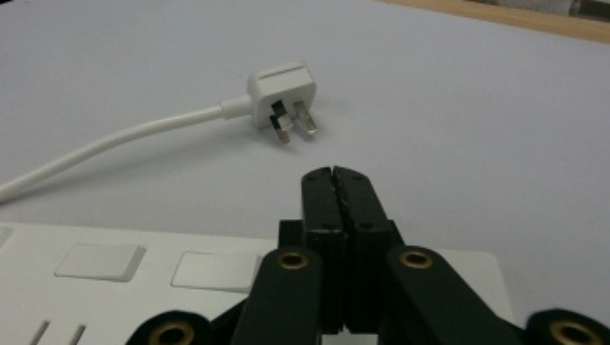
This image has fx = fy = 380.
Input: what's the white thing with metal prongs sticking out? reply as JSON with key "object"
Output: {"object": "plug"}
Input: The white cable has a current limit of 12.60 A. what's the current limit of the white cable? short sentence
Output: The white cable's current limit is 12.60 A.
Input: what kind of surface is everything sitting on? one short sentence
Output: It's all on a plain, smooth, light grey surface.
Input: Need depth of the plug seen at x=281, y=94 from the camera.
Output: approx. 20.2 cm
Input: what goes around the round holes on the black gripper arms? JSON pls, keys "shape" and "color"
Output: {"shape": "ring", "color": "brass"}
